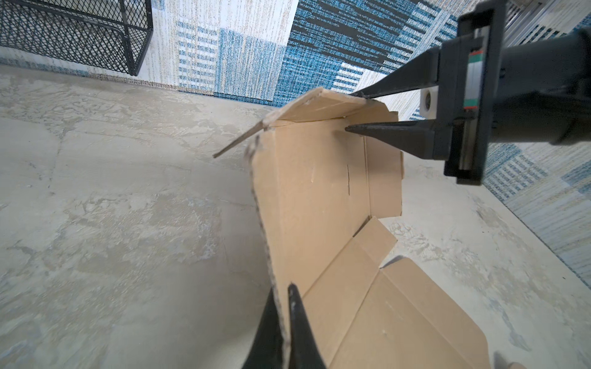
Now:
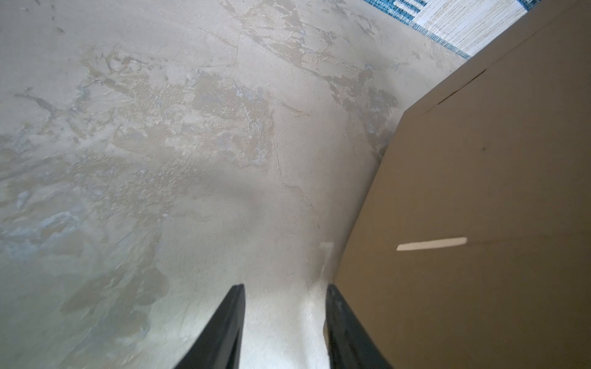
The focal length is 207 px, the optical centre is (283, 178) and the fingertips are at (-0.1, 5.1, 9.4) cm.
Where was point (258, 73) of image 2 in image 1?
[208, 184]
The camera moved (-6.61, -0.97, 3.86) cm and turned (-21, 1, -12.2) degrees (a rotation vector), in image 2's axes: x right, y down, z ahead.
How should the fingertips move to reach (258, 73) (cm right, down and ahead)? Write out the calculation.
Same point in image 1: (208, 184)
Lens distortion: small
Corrected for the turn = (208, 184) rotated by (21, -1, 12.2) degrees = (207, 87)
Disparity in x = 207 - 258 = -51 px
Pixels from centre = 207 - 283 = -76 px
Depth = (focal length * move right - pixels from centre * move ahead) / disparity = (207 * (-6.61) - (-76) * 3.86) / (-51) = (-1368.27 - (-293.36)) / (-51) = -1074.91 / (-51) = 21.1 cm
Right of the camera ~ -2.5 cm
Down from the camera ~ -10.0 cm
Offset = (right, down, depth) - fingertips = (-2.5, -10.0, 21.1) - (-0.1, 5.1, 9.4) = (-2.4, -15.1, 11.7) cm
Between the fingers? no
